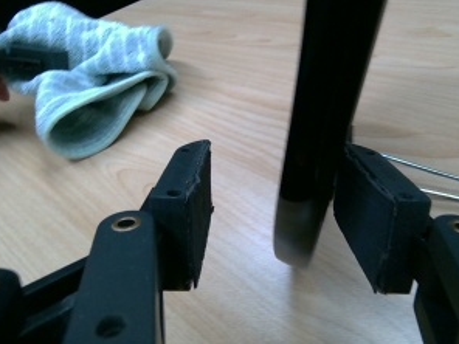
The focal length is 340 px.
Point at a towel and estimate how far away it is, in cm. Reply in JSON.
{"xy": [117, 78], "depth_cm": 28.3}
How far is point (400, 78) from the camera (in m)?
0.270
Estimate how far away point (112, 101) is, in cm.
27.2
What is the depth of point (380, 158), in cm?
9.1
